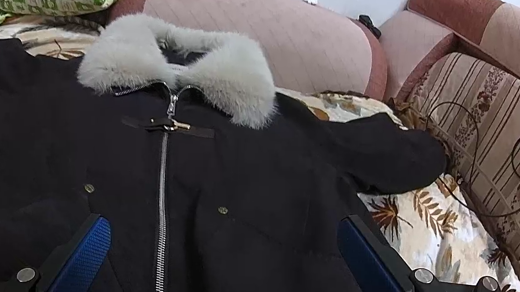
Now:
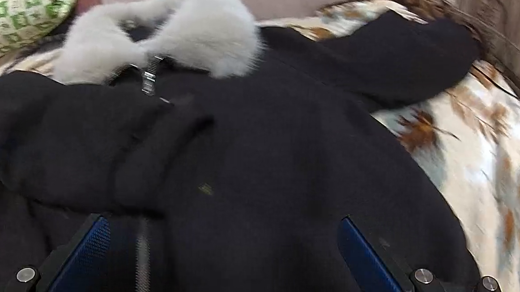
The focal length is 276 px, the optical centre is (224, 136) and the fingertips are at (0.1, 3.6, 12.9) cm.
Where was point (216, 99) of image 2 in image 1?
[233, 142]
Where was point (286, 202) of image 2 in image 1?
[287, 238]
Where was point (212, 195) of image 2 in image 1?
[226, 219]
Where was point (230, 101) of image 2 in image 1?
[244, 147]
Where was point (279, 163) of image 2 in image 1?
[281, 208]
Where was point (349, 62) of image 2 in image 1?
[344, 146]
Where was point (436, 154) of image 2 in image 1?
[395, 235]
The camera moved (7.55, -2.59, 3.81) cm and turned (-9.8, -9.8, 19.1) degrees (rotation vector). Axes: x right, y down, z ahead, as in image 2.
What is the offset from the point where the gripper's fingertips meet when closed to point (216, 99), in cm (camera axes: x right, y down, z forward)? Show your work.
Same point in image 1: (233, 142)
Lens distortion: small
With the camera's turn undone = (233, 142) rotated by (9.8, 9.8, -19.1) degrees = (274, 83)
Parallax in x = 274 - 216 = 58 px
Pixels from centre = 274 - 224 = 50 px
Depth = (focal length * move right - pixels from centre * move ahead) / parallax = (276 * 7.55 - 50 * 3.81) / 58 = (2083.8 - 190.5) / 58 = 1893.3 / 58 = 32.6 cm
Right of the camera = (x - centre x) * depth / focal length = (216 - 224) * 32.6 / 276 = -0.9 cm
Down from the camera = (y - centre y) * depth / focal length = (99 - 136) * 32.6 / 276 = -4.4 cm
Offset = (right, down, depth) - fingertips = (-0.9, -4.4, 32.6) - (0.1, 3.6, 12.9) = (-1.0, -8.0, 19.7) cm
Is that point where the fingertips would close? no
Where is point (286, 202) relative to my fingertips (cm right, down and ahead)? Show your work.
Same point in image 1: (287, 238)
Lens distortion: too large to triangulate
Depth: about 19.6 cm
Right of the camera: about 4.6 cm
Down from the camera: about 4.9 cm
Offset = (right, down, depth) - fingertips = (4.6, 4.9, 19.6) - (0.1, 3.6, 12.9) = (4.5, 1.3, 6.7) cm
Is that point where the fingertips would close? no
